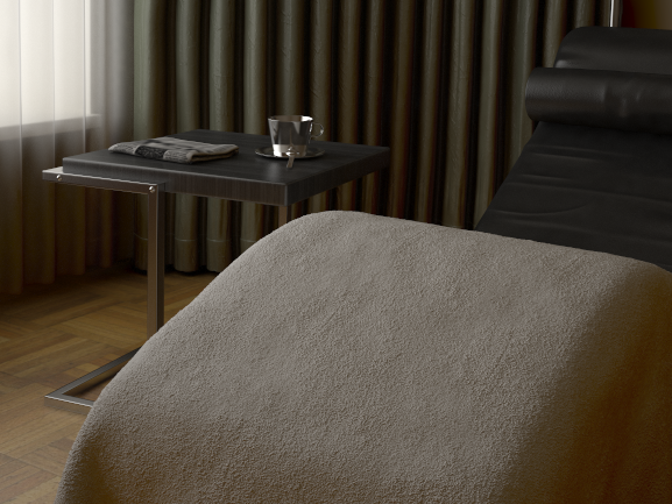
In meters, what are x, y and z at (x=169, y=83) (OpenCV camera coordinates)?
(-0.50, -0.50, 3.07)

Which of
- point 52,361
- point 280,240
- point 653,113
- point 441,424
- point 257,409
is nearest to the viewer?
point 441,424

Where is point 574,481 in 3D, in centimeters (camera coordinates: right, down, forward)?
(27, 26, 121)

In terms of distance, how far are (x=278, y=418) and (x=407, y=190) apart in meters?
2.16

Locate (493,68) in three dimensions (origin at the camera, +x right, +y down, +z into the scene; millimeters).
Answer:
(495, -576, 3181)

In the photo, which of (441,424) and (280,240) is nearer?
(441,424)

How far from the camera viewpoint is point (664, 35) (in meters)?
2.41

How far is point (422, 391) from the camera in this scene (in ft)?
4.13

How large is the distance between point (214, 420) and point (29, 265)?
176 centimetres

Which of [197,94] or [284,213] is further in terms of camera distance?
[197,94]

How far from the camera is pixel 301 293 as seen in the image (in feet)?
4.83

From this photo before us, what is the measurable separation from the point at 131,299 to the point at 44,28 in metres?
0.78

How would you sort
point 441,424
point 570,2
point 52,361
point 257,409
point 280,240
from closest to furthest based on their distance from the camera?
point 441,424, point 257,409, point 280,240, point 52,361, point 570,2

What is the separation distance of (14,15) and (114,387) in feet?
5.13

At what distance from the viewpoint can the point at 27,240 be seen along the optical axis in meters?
2.89

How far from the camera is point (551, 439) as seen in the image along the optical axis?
3.87 ft

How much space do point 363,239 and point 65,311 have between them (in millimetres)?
1474

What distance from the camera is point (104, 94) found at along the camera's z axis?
2.96 metres

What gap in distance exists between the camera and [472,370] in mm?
1268

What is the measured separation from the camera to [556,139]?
7.87ft

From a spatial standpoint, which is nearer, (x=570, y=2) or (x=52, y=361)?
(x=52, y=361)

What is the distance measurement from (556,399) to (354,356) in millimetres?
264

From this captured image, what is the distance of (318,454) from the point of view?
1226mm
